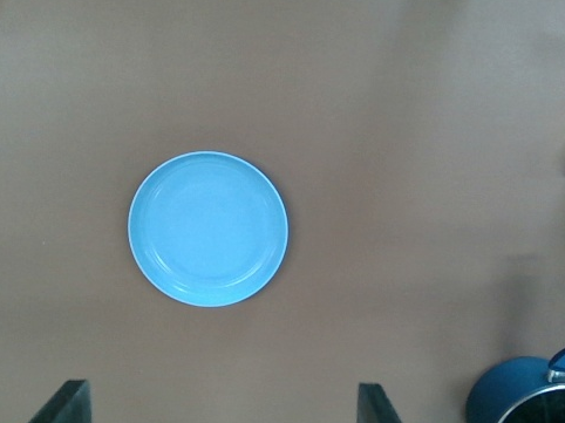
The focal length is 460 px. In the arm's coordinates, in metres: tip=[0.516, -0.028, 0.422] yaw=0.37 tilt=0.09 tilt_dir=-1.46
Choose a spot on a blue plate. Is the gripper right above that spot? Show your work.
Blue plate: at (206, 218)
Going straight down, the gripper lands at: (254, 209)
Gap right in the image ≈ -0.061 m
Gap up in the image ≈ -0.011 m
Image right, in the arm's axes = (cos(yaw), sin(yaw)) = (cos(0.37), sin(0.37)) = (0.932, 0.362)
Image up, in the arm's axes = (-sin(yaw), cos(yaw)) = (-0.362, 0.932)
Move = gap right * image right + gap up * image up = -0.061 * (0.932, 0.362) + (-0.011) * (-0.362, 0.932) = (-0.053, -0.032) m
Goal = tip + move = (0.516, -0.028) + (-0.053, -0.032) = (0.463, -0.060) m
Distance to move = sqrt((-0.053)^2 + (-0.032)^2) = 0.062 m
Lined up (within 0.02 m)? 0.062 >= 0.02, so no
